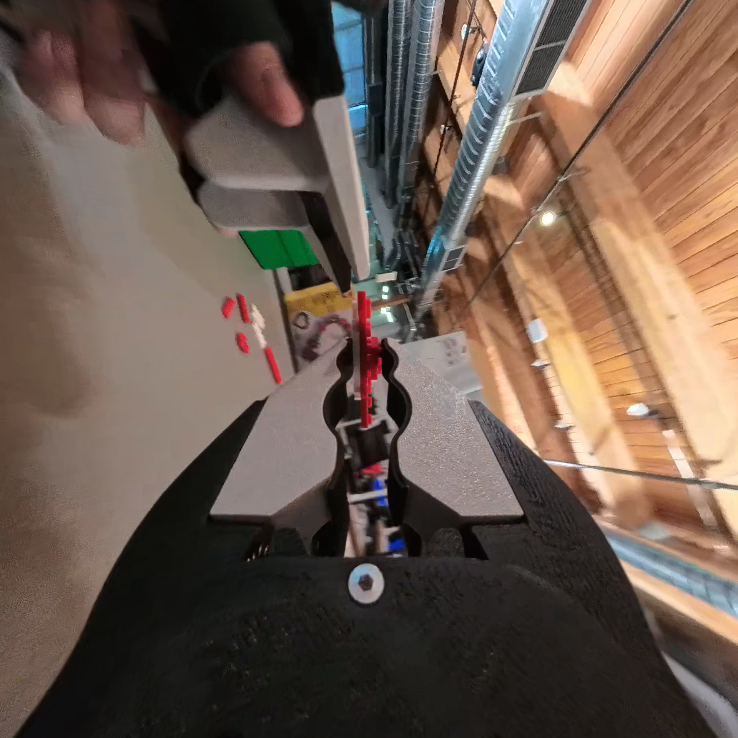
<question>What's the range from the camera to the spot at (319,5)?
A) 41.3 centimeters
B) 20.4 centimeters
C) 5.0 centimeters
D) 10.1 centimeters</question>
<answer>D)</answer>
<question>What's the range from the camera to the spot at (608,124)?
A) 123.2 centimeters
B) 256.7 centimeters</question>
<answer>B)</answer>
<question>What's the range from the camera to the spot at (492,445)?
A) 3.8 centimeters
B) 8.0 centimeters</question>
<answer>B)</answer>
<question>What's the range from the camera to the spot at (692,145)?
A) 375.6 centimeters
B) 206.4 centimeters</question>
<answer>B)</answer>
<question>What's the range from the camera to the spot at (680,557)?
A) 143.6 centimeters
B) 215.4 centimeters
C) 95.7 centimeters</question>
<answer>B)</answer>
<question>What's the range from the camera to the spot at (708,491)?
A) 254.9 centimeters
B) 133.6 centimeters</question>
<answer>A)</answer>
